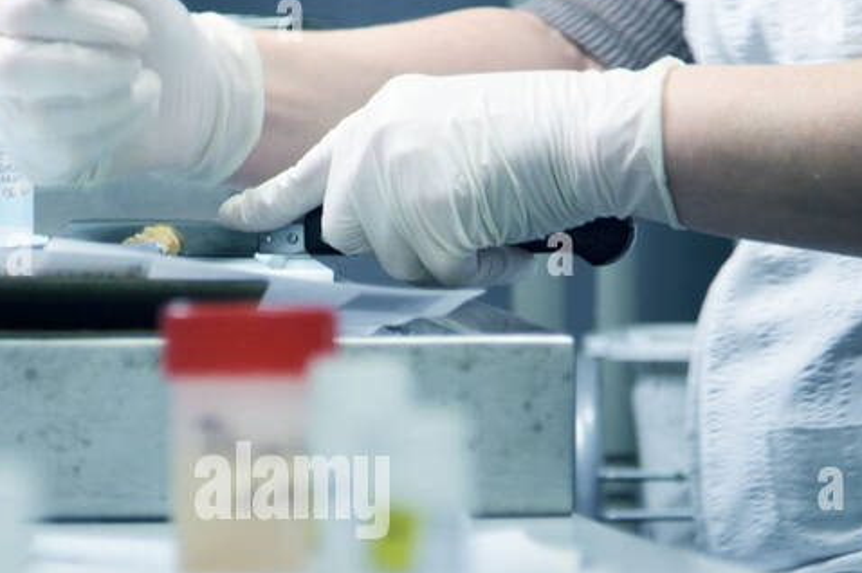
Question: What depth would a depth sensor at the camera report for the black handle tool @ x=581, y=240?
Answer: 1.60 metres.

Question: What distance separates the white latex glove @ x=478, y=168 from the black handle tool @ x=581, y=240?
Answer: 0.16 metres.

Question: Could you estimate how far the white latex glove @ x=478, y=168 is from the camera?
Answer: 1.45 metres.

